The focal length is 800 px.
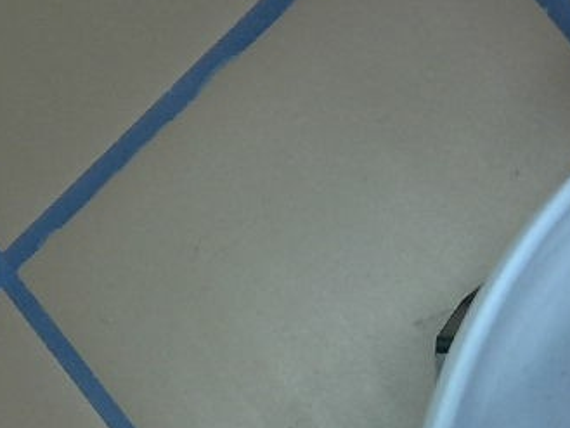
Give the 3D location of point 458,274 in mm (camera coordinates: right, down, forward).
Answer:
(64, 22, 291)

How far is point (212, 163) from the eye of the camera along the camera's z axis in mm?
320

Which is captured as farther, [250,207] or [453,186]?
[250,207]

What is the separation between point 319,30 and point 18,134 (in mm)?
135

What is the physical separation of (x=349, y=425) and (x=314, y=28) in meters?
0.152

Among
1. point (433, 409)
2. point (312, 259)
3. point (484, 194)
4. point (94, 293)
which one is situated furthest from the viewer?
point (94, 293)

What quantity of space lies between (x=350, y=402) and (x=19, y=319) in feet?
0.487

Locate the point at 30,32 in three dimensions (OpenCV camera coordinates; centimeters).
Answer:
(-10.3, -7.4, 34.2)

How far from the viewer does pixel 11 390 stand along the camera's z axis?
1.162ft

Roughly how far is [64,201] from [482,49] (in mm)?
179

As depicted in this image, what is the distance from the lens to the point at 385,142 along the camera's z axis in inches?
11.72

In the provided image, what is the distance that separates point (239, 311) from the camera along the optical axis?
0.319 meters

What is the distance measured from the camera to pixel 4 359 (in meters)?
0.355

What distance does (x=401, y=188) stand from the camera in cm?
29.7

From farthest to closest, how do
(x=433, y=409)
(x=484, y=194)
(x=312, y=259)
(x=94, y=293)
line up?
1. (x=94, y=293)
2. (x=312, y=259)
3. (x=484, y=194)
4. (x=433, y=409)

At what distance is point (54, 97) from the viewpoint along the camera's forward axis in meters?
0.340

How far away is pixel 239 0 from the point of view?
0.313 m

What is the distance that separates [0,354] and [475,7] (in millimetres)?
243

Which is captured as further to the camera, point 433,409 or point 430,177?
point 430,177

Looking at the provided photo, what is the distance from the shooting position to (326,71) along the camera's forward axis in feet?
0.996

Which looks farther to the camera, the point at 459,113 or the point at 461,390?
the point at 459,113

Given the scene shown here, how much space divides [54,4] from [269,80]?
0.317ft

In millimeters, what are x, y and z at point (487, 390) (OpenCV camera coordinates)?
(53, 46, 203)
